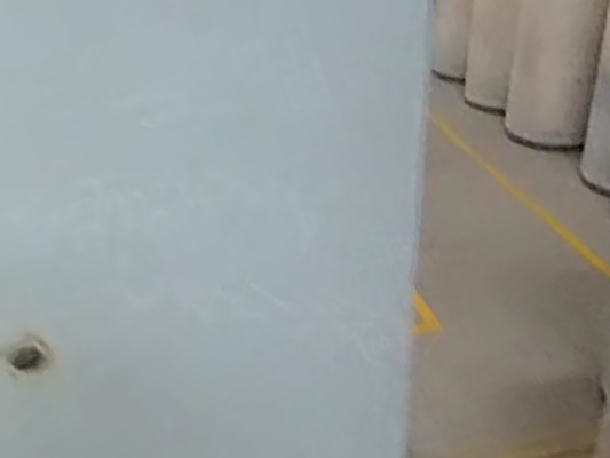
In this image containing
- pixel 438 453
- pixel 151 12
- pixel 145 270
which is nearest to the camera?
pixel 151 12

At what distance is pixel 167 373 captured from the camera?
30.18 inches

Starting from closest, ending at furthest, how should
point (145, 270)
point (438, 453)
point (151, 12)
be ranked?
point (151, 12) < point (145, 270) < point (438, 453)

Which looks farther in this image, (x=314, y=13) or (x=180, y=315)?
(x=180, y=315)

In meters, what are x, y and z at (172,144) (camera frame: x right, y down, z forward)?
(-0.105, -0.065, 0.674)

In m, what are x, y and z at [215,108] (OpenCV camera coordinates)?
(-0.069, -0.093, 0.665)

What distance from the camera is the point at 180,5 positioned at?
24.68 inches

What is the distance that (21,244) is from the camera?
69.3 centimetres

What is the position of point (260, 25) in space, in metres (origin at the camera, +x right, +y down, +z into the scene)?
(-0.032, -0.151, 0.642)

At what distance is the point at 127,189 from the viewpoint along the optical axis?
0.687m

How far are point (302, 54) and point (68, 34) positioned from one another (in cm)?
17.3

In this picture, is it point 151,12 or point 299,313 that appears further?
point 299,313

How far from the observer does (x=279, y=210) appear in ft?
2.328

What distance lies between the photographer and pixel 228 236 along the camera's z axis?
28.26 inches

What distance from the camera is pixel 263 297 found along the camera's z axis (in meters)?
0.747

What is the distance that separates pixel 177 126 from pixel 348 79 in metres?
0.142

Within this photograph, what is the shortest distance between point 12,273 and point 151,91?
0.649ft

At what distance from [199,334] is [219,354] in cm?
2.8

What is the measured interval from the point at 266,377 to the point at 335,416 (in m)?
0.090

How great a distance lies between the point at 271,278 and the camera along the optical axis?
2.425 ft

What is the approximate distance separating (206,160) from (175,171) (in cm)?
2.7

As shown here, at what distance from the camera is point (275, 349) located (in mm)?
776

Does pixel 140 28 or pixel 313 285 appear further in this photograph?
pixel 313 285
